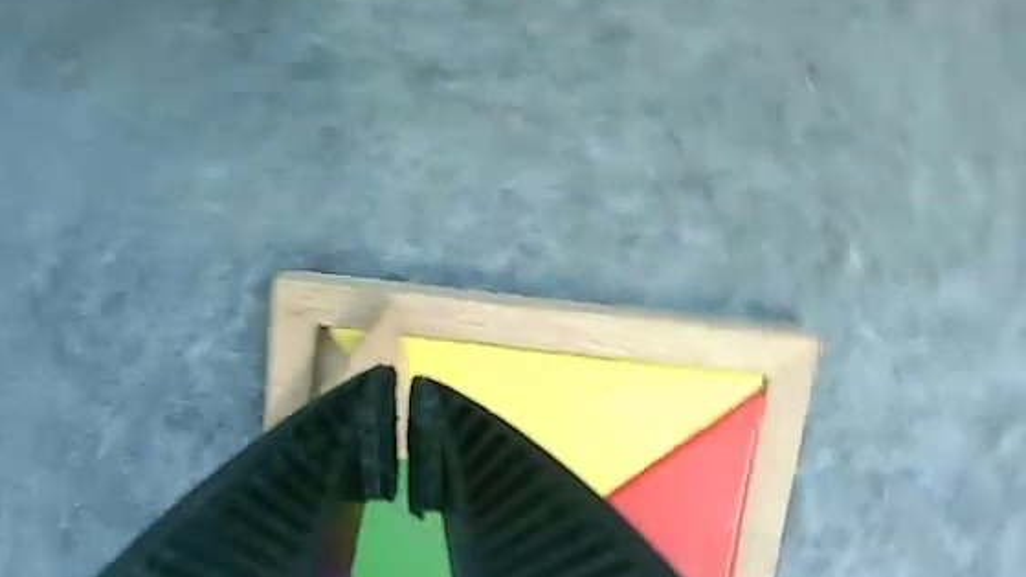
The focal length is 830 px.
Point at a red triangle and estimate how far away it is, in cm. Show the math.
Position in the image: (685, 504)
Endpoints: (627, 483), (743, 505)
Size in pixels = √((743 - 627)² + (505 - 483)²) = 118 px
Real size ≈ 2.6 cm
Distance = focal length · real size / size in pixels = 830 · 2.6 / 118 = 18.3 cm
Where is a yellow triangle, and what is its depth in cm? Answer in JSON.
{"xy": [608, 414], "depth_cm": 18.3}
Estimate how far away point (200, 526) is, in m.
0.09
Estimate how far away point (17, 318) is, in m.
0.20
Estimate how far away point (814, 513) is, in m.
0.19
